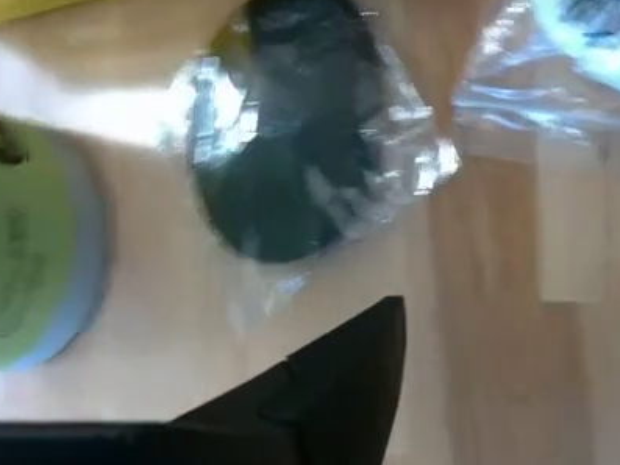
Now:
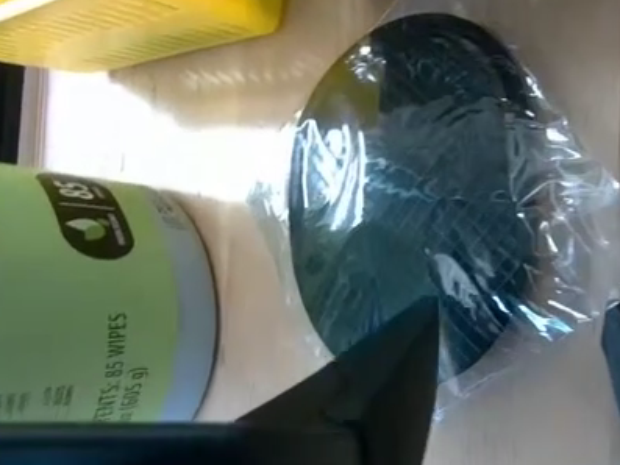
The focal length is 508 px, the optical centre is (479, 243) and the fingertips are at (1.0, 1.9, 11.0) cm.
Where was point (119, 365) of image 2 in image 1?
[18, 250]
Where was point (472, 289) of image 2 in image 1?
[327, 189]
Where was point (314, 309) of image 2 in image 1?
[214, 207]
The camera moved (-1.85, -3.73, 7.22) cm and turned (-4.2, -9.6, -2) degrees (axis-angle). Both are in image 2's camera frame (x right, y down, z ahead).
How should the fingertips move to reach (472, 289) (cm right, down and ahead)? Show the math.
Match in image 1: (327, 189)
Lens distortion: small
Corrected for the turn = (327, 189) rotated by (4.2, 9.6, 2) degrees = (418, 150)
Shift in y = 150 - 289 = -139 px
Pixels from centre = 150 - 243 = -93 px
Depth = (focal length × move down - pixels from centre × move ahead) / shift = (508 × (-3.73) - (-93) × 7.22) / (-139) = (-1894.84 - (-671.46)) / (-139) = -1223.38 / (-139) = 8.8 cm
Right of the camera = (x - centre x) × depth / focal length = (472 - 479) × 8.8 / 508 = -0.1 cm
Down from the camera = (y - centre y) × depth / focal length = (289 - 243) × 8.8 / 508 = 0.8 cm
From the fingertips = (right, down, depth) - fingertips = (-0.1, 0.8, 8.8) - (1.0, 1.9, 11.0) = (-1.1, -1.1, -2.2) cm
Is that point where the fingertips would close? maybe
